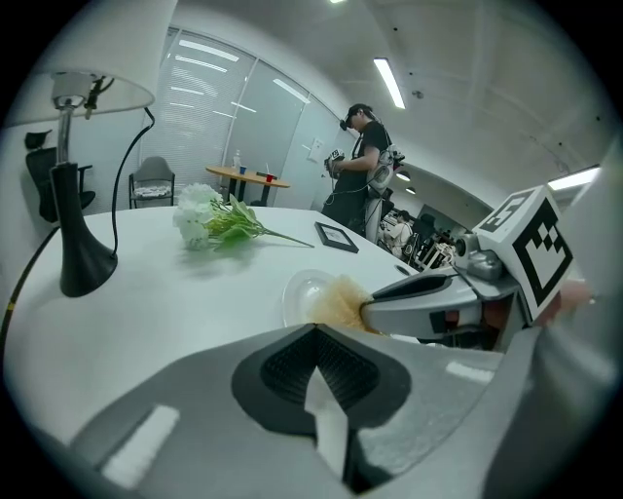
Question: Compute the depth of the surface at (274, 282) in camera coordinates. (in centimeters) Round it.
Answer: It's roughly 21 centimeters from the lens.

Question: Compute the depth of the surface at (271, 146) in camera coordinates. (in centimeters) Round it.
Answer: It's roughly 194 centimeters from the lens.

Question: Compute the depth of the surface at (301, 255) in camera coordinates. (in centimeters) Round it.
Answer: It's roughly 30 centimeters from the lens.

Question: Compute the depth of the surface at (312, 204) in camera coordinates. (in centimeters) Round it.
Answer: It's roughly 326 centimeters from the lens.

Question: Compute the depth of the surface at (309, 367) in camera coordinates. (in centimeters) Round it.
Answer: It's roughly 9 centimeters from the lens.

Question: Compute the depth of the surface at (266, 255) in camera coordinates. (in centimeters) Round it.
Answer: It's roughly 26 centimeters from the lens.

